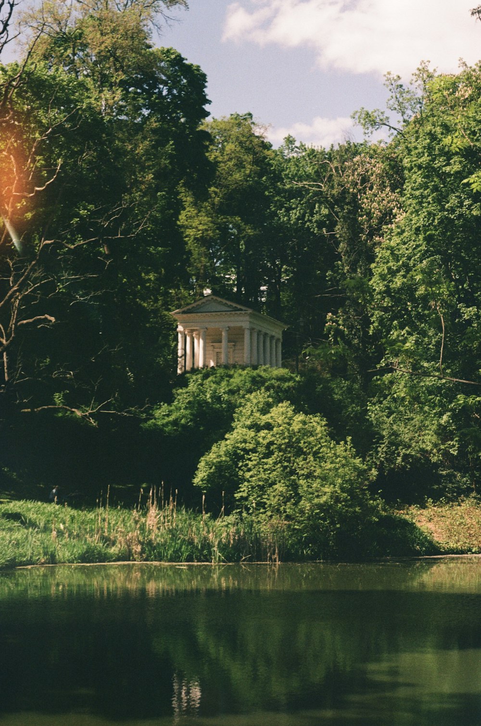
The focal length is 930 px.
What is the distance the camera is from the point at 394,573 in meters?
22.7

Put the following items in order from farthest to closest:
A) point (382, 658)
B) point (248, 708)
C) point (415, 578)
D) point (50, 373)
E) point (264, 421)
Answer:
1. point (50, 373)
2. point (264, 421)
3. point (415, 578)
4. point (382, 658)
5. point (248, 708)

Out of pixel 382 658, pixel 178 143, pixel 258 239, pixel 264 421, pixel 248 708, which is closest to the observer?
pixel 248 708

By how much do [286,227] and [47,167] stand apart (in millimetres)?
26209

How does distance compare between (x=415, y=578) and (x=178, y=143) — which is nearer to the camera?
(x=415, y=578)

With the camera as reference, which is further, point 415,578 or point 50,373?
point 50,373

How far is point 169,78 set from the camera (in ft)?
143

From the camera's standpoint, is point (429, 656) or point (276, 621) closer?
point (429, 656)

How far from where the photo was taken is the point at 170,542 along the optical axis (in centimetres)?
2384

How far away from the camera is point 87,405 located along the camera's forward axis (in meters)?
34.0

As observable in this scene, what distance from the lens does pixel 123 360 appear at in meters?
34.2

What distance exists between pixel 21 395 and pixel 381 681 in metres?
22.2

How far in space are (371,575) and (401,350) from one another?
1289cm

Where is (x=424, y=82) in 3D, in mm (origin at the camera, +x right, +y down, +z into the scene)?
(8781, -13408, 44438)

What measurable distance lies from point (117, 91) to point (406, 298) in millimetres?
14377

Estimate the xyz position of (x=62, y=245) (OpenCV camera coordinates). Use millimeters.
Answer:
(-6189, -4084, 32250)

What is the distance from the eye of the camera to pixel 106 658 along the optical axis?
12.4m

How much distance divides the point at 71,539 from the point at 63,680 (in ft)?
41.6

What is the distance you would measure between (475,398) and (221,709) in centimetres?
2410

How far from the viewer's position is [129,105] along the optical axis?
38281mm

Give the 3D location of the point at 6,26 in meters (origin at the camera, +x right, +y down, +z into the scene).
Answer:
(-6.37, -9.17, 25.31)

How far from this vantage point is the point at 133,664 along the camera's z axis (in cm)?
1207

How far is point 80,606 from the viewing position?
16.5 meters
